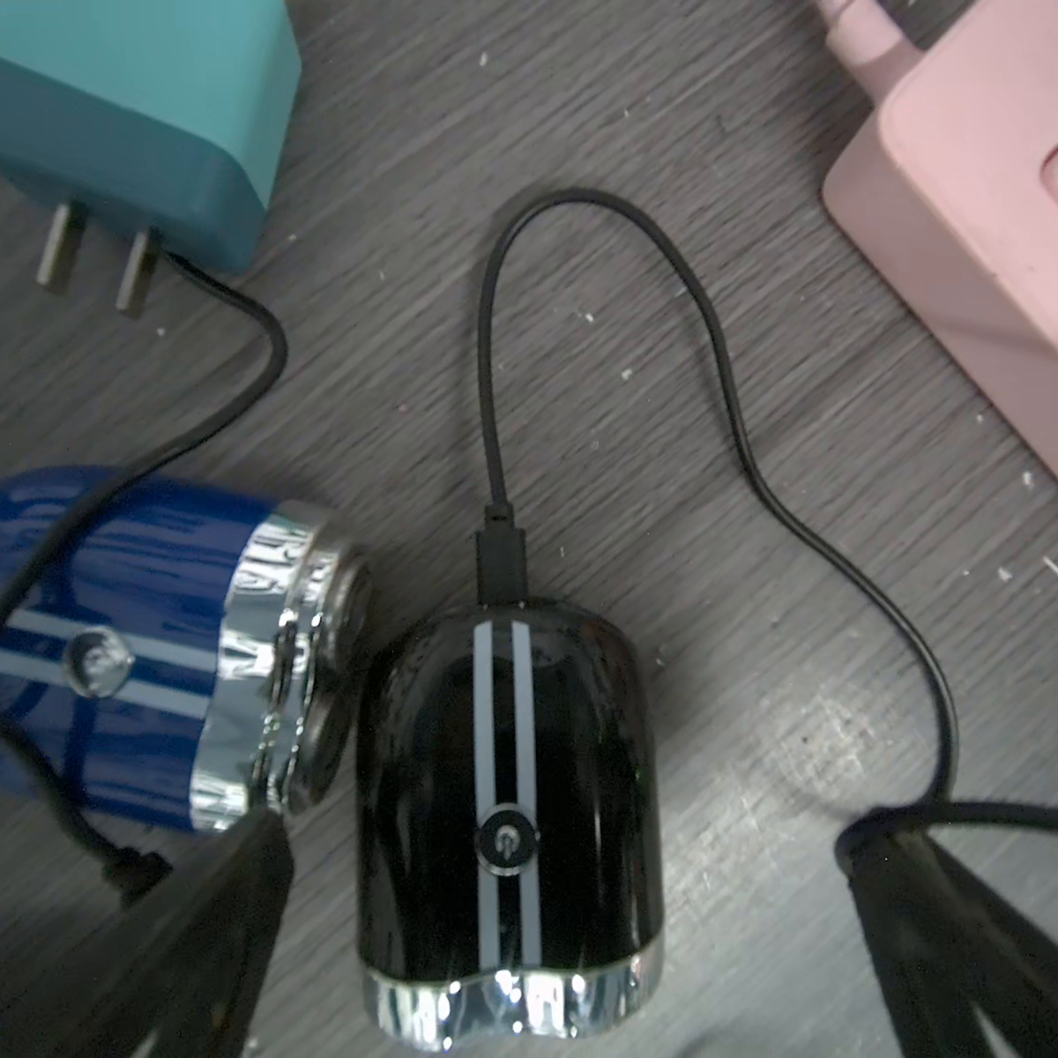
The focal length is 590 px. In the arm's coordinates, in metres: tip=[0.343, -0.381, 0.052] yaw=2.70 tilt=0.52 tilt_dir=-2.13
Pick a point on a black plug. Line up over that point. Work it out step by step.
Black plug: at (499, 538)
Going straight down, the gripper lands at: (559, 840)
Error right in the picture: about -0.011 m
Error up in the picture: about 0.046 m
Picture right, in the arm's axes = (cos(yaw), sin(yaw)) = (cos(2.70), sin(2.70)) = (-0.904, 0.427)
Picture up, in the arm's axes = (-sin(yaw), cos(yaw)) = (-0.427, -0.904)
Move = error right * picture right + error up * picture up = -0.011 * (-0.904, 0.427) + 0.046 * (-0.427, -0.904) = (-0.010, -0.046) m
Target = tip + move = (0.343, -0.381) + (-0.010, -0.046) = (0.333, -0.427) m
Length of the move = sqrt((-0.010)^2 + (-0.046)^2) = 0.047 m
Lined up to begin with (within 0.02 m)? 0.047 >= 0.02, so no
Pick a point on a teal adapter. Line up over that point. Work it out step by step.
Teal adapter: at (122, 100)
Going straight down, the gripper lands at: (559, 840)
Error right in the picture: about -0.070 m
Error up in the picture: about 0.112 m
Picture right, in the arm's axes = (cos(yaw), sin(yaw)) = (cos(2.70), sin(2.70)) = (-0.904, 0.427)
Picture up, in the arm's axes = (-sin(yaw), cos(yaw)) = (-0.427, -0.904)
Move = error right * picture right + error up * picture up = -0.070 * (-0.904, 0.427) + 0.112 * (-0.427, -0.904) = (0.015, -0.131) m
Target = tip + move = (0.343, -0.381) + (0.015, -0.131) = (0.358, -0.512) m
Length of the move = sqrt(0.015^2 + (-0.131)^2) = 0.132 m
Lined up to begin with (within 0.02 m)? 0.132 >= 0.02, so no
